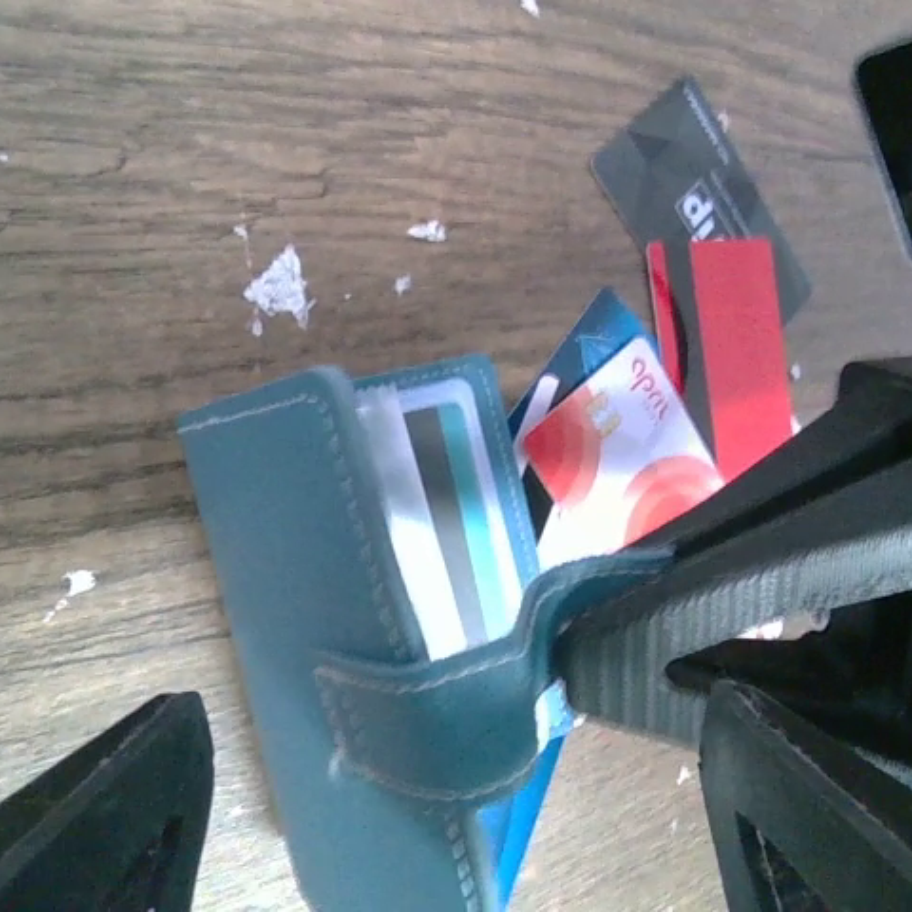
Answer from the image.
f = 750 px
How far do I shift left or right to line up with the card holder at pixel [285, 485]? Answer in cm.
Left by 2.9cm
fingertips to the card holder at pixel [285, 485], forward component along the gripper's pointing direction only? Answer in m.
0.042m
